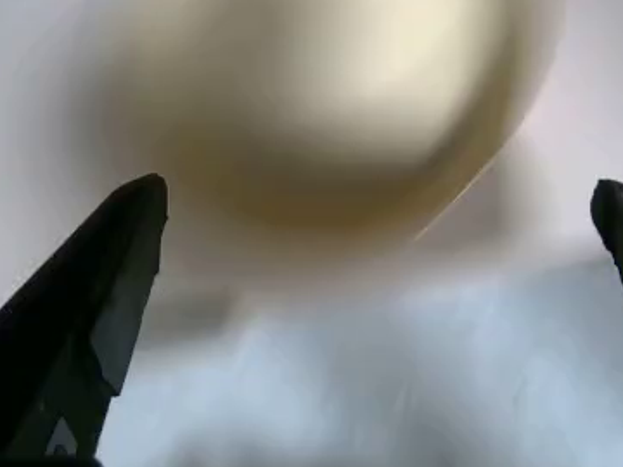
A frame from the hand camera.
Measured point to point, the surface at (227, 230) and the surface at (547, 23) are thirteen centimetres apart.
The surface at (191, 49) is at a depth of twenty-two centimetres.
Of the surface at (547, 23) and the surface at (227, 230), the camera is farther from the surface at (227, 230).
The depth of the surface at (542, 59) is eighteen centimetres.
